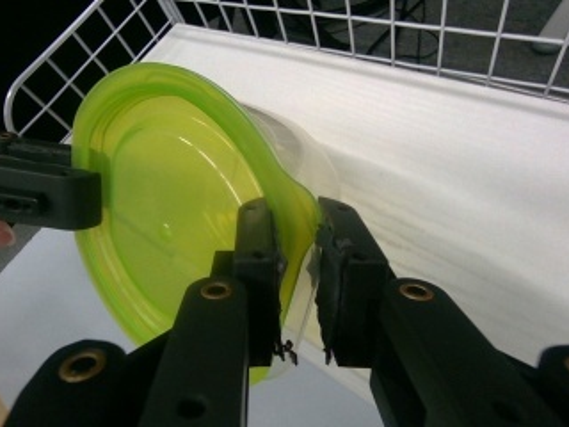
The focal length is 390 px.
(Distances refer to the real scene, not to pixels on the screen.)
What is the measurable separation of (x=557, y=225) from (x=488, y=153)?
0.138 feet

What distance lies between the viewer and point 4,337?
17.59 inches

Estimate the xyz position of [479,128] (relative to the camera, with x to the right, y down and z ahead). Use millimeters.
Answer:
(93, -41, 193)

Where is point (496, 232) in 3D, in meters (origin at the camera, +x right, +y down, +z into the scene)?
(0.088, 0.008, 0.168)

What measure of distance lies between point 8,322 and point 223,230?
0.476m

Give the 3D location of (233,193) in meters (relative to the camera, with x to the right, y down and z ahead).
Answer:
(-0.017, -0.007, 0.124)

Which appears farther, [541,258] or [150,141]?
[541,258]

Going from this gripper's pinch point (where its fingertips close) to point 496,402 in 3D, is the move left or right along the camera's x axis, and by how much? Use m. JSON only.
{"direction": "right", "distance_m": 0.025}

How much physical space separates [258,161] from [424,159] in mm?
117

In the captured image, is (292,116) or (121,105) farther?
(292,116)

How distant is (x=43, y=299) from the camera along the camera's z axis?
45.8 cm

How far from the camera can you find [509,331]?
158 mm

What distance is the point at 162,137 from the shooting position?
0.130 meters

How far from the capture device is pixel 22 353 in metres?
0.430

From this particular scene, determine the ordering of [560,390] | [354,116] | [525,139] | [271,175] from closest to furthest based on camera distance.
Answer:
1. [560,390]
2. [271,175]
3. [525,139]
4. [354,116]

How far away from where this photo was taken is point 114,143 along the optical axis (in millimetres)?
142

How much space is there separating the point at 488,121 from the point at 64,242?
1.636 ft

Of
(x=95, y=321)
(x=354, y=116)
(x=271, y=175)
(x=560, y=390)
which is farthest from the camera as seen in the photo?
(x=95, y=321)

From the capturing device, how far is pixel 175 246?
0.495ft

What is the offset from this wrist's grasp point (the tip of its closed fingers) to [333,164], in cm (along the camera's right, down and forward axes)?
(2.5, -3.2, 9.3)

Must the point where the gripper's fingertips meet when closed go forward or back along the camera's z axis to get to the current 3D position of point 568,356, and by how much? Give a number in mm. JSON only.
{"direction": "back", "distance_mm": 55}

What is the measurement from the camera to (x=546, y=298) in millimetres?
154

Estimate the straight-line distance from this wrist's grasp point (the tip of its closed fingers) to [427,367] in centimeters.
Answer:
6.4

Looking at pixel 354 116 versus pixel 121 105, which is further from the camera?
pixel 354 116

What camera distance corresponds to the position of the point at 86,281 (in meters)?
0.454

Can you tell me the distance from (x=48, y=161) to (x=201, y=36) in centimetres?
18.1

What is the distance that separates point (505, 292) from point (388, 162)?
77 millimetres
